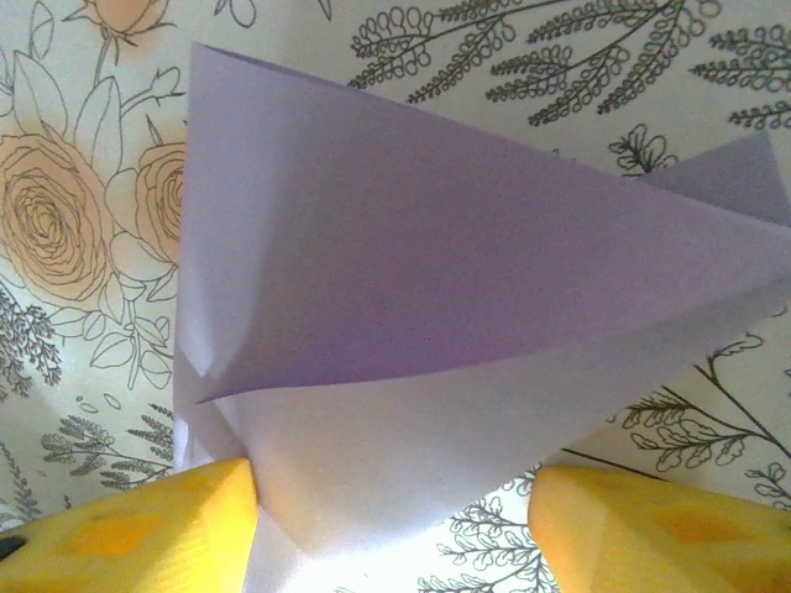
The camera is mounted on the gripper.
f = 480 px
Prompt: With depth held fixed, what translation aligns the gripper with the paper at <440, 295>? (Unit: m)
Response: right by 0.006 / up by 0.038

